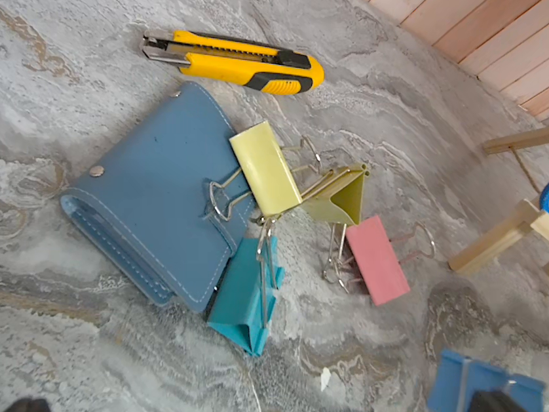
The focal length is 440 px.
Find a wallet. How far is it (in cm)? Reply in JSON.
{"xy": [137, 203], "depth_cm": 20.1}
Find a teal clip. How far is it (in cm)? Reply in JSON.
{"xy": [238, 321], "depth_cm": 21.1}
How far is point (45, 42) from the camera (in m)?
0.233
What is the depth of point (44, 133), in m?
0.213
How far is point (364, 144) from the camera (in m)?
0.376
